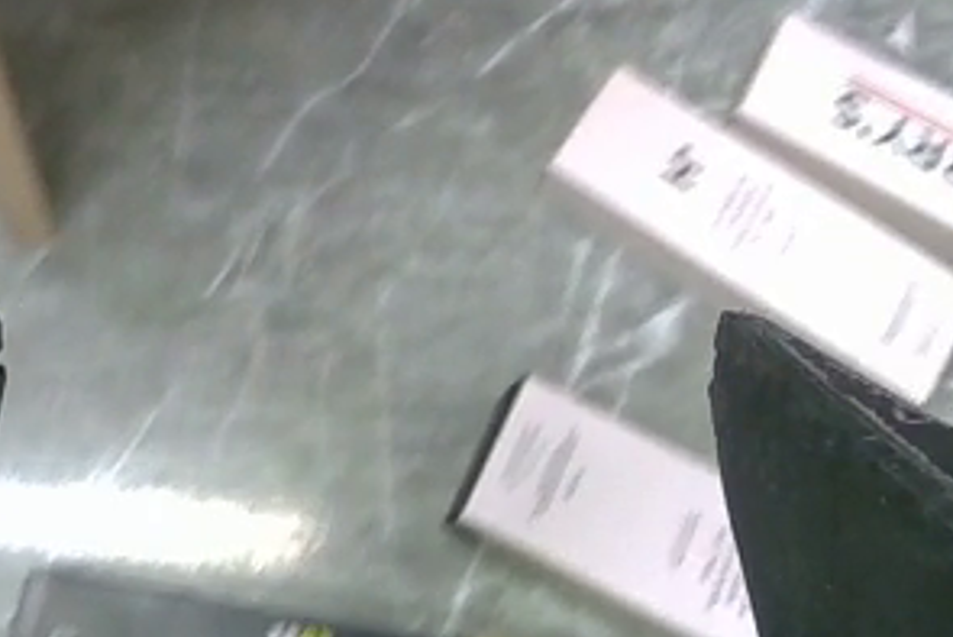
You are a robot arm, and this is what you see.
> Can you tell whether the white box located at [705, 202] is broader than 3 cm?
Yes.
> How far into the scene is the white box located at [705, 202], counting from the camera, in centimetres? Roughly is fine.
49 cm.
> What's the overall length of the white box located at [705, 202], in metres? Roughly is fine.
0.16 m.
